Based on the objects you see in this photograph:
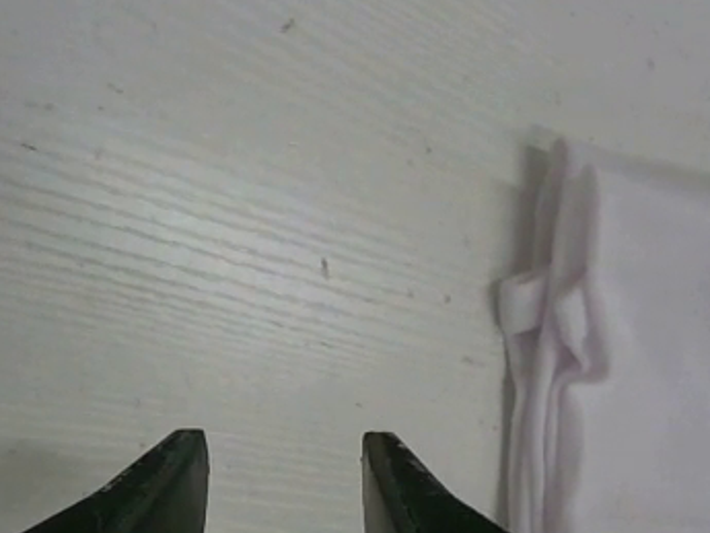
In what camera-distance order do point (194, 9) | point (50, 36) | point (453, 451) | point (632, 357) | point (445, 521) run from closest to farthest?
point (445, 521) → point (50, 36) → point (194, 9) → point (453, 451) → point (632, 357)

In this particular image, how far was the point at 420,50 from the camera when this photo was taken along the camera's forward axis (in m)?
0.245

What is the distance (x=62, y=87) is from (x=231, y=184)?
46 millimetres

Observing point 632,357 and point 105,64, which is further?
point 632,357

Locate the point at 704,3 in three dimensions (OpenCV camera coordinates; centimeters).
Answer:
(13.1, -9.8, 32.2)

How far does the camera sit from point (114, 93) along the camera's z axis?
0.632 feet

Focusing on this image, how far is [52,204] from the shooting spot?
0.183m

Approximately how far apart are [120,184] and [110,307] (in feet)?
0.097

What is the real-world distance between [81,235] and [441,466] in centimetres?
12.4

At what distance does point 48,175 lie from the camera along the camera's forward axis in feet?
0.599

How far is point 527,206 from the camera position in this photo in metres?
0.266

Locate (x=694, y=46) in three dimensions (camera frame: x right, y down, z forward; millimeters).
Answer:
(127, -81, 318)

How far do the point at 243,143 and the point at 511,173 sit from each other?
9.3cm

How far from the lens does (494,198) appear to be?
0.845ft

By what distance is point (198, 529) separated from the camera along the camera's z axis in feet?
0.455

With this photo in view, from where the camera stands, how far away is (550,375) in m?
0.256

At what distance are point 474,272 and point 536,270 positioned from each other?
0.073 ft

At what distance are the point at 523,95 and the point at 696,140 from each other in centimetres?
9.0

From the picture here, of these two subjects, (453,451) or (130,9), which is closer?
(130,9)

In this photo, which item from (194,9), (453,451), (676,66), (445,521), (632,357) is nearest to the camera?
(445,521)

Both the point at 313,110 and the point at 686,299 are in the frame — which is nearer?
the point at 313,110

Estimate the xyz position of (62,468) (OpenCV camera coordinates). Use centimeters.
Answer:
(-6.8, 4.7, 17.8)

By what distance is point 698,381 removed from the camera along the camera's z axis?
281 millimetres
